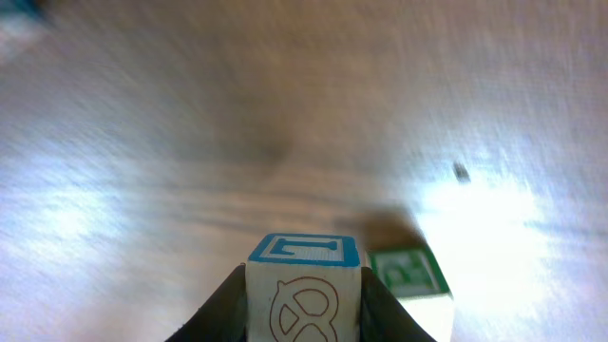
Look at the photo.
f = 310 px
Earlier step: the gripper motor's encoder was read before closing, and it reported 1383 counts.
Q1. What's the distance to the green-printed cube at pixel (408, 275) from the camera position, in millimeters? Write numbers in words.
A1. one hundred thirty-three millimetres

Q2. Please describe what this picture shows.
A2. A gripper's dark fingers are at a pale block with a blue-printed face, beside a second block with a green-printed face, above a brown, shiny surface.

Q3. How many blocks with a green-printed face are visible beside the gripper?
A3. There is one such block.

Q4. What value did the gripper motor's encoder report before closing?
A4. The encoder reported 1383 counts.

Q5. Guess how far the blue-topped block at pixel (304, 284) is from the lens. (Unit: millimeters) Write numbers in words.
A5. seventy-six millimetres

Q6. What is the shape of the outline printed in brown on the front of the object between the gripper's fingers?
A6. Round, with crossing lines inside

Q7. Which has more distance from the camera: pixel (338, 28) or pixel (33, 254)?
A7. pixel (33, 254)

